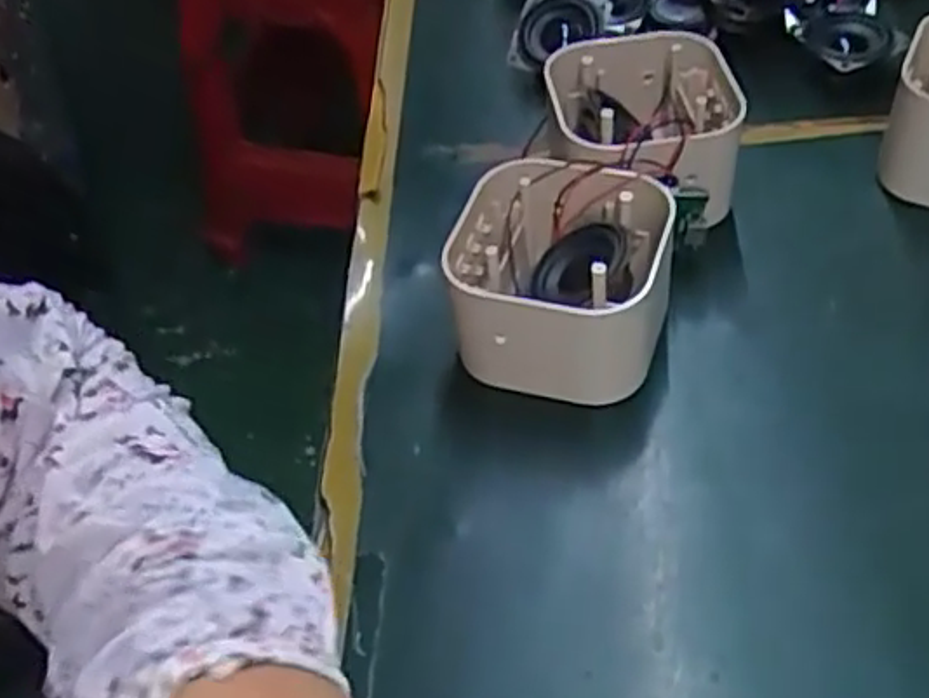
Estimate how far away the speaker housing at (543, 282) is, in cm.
44.3
